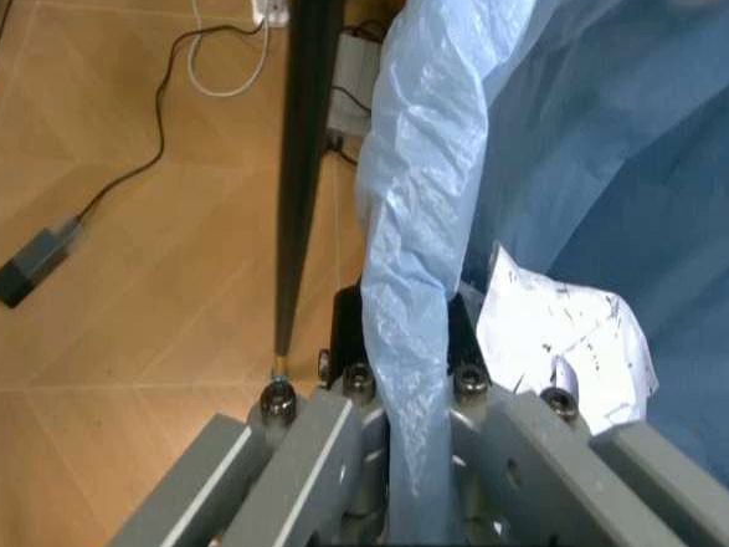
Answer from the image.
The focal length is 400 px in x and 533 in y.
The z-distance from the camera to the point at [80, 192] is 89.7 cm.
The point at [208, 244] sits 89.0 cm from the camera.
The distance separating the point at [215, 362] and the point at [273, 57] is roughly 64.6 cm.
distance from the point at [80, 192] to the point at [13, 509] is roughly 49.1 cm
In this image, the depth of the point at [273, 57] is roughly 109.9 cm.
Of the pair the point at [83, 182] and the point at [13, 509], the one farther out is the point at [83, 182].
